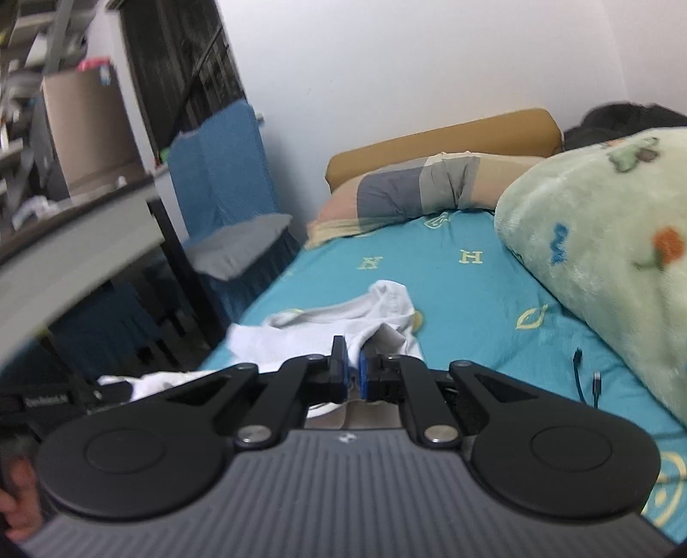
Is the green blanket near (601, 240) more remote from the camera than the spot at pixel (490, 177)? No
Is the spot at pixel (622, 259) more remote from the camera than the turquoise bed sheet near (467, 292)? No
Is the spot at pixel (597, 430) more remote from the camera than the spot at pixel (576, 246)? No
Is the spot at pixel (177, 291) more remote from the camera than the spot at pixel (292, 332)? Yes
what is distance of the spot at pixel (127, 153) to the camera 1.528 metres
